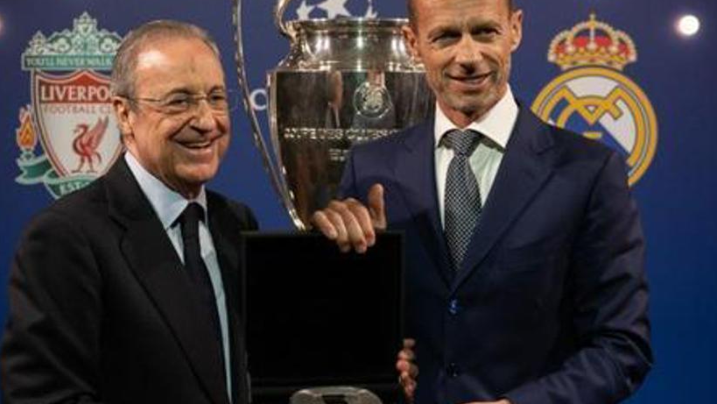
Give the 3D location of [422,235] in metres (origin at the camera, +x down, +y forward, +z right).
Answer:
(0.05, 1.75, 0.09)

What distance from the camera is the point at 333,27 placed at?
2281 millimetres

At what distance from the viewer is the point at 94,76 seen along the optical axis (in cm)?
286

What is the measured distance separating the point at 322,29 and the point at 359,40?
0.25 feet

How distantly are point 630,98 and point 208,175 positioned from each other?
1488 millimetres

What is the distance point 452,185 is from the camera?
176cm

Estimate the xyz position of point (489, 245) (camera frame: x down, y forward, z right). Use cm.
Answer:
(6, 168, 18)

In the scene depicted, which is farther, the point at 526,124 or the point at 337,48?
the point at 337,48

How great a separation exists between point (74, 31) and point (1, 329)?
0.76m

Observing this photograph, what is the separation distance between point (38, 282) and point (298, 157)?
0.74 m

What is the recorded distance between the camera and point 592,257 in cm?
171

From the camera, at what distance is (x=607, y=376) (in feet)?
5.50

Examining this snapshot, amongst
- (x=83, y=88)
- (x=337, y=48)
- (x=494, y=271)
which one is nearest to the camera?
(x=494, y=271)

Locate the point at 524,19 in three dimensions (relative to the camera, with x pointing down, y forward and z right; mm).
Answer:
(-444, 2970, 406)

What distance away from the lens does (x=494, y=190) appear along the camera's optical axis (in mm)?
1714

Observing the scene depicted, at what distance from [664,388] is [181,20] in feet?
4.94

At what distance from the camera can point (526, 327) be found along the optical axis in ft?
5.58

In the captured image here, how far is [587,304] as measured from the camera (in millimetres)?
1727

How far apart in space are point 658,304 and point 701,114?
0.48m

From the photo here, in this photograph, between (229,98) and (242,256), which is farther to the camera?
(229,98)

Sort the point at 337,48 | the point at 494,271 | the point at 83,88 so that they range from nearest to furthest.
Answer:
the point at 494,271 < the point at 337,48 < the point at 83,88

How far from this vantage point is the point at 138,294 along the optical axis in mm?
1678
